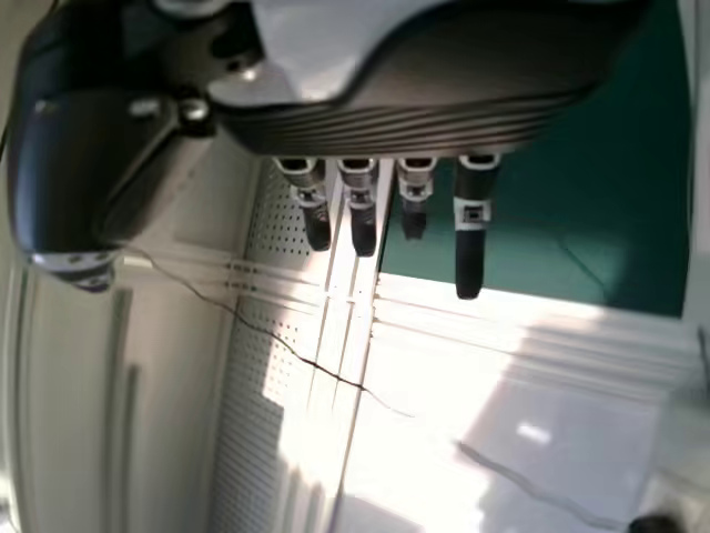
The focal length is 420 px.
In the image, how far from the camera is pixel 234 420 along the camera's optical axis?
2.788 ft

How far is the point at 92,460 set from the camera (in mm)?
627

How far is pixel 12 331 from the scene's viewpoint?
546 millimetres

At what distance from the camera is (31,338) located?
574mm

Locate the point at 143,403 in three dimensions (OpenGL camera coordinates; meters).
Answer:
(-0.469, -0.272, -0.735)

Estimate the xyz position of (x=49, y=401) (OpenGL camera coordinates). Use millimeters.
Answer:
(-598, -243, -596)

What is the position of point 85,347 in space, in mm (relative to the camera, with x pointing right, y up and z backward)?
(-535, -146, -650)

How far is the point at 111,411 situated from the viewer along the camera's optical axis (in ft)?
2.24

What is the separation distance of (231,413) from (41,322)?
0.44m

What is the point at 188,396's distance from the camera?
814 mm

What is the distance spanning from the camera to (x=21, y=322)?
1.840ft

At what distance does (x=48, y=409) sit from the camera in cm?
59.4

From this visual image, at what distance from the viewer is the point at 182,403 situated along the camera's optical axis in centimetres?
80.1
